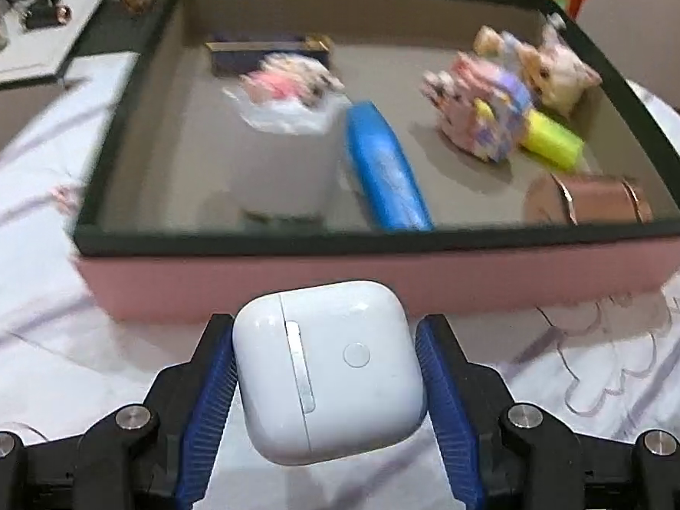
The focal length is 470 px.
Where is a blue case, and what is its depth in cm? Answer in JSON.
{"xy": [385, 169], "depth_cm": 22.8}
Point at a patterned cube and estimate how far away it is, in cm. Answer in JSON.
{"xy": [481, 107], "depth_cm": 23.6}
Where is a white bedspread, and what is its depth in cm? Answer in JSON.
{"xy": [29, 314], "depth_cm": 18.2}
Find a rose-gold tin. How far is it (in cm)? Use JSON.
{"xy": [589, 199], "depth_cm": 18.4}
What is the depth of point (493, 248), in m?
0.163
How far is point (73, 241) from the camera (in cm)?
15.0
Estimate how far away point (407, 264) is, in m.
0.165
